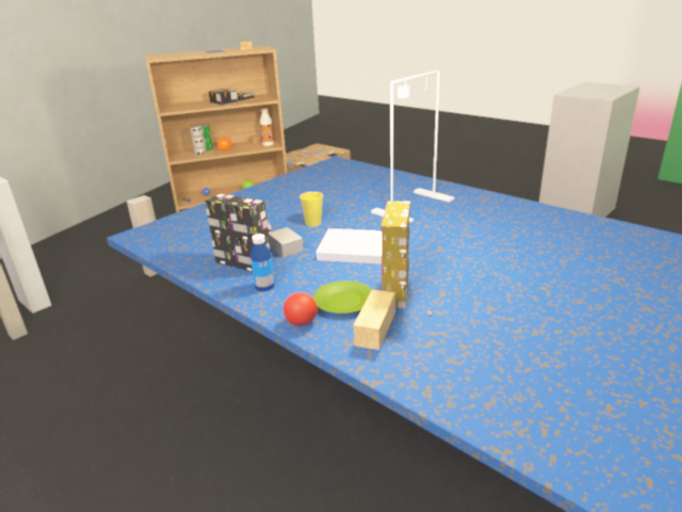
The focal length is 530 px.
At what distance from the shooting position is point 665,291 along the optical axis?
1323 millimetres

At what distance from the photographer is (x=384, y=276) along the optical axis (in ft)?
4.188

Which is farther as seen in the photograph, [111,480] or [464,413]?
[111,480]

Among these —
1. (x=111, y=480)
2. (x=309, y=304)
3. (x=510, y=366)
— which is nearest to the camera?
(x=510, y=366)

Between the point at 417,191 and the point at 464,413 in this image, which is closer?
the point at 464,413

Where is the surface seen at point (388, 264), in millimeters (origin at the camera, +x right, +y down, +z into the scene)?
(113, 19, 1258)

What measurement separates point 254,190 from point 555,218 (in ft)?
3.718

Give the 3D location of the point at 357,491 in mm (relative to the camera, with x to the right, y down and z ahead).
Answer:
(50, 711, 1592)

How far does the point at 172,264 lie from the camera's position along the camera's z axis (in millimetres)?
1578

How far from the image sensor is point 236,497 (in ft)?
5.221

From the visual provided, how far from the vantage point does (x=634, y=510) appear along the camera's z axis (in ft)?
2.602

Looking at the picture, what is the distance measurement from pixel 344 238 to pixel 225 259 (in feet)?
1.193

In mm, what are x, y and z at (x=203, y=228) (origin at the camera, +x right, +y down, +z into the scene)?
(-472, -93, 1801)

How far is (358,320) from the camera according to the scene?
3.840ft

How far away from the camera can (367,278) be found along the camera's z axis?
1447 millimetres

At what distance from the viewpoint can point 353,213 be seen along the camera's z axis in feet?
6.095

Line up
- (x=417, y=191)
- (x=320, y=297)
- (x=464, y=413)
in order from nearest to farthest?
(x=464, y=413) < (x=320, y=297) < (x=417, y=191)

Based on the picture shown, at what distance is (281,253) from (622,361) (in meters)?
0.934

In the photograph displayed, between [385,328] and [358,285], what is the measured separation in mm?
215

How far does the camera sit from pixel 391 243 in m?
1.232

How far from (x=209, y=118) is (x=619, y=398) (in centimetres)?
216.8

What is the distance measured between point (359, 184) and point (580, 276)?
38.59 inches
